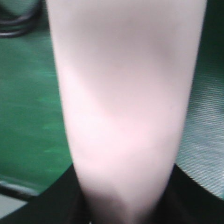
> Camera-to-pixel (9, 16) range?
About 5.0 inches.
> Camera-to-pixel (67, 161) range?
About 6.6 inches.
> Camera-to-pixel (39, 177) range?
About 7.3 inches.
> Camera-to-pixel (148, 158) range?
About 3.2 inches.
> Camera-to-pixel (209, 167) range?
About 5.8 inches.
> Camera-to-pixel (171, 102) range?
About 2.9 inches.
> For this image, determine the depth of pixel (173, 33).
About 2.6 inches.
